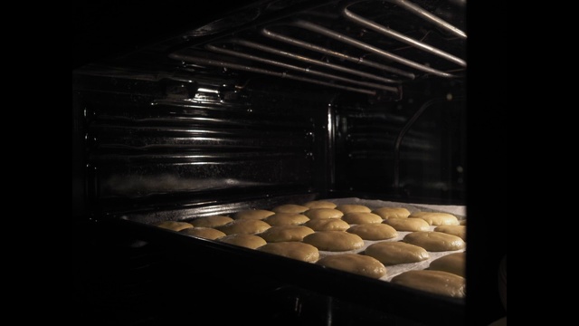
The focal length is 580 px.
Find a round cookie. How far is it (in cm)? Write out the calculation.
Position in the image: (432, 282)
Edge pixels: (393, 277), (464, 287)
Span in the image = sqrt((464 - 393)^2 + (287 - 277)^2) = 72 px
Real span ≈ 7.0 cm
Depth = focal length * real span / span in the image = 580 * 7.0 / 72 = 56.4 cm
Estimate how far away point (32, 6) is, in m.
0.704
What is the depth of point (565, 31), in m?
0.326
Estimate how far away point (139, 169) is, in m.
0.772
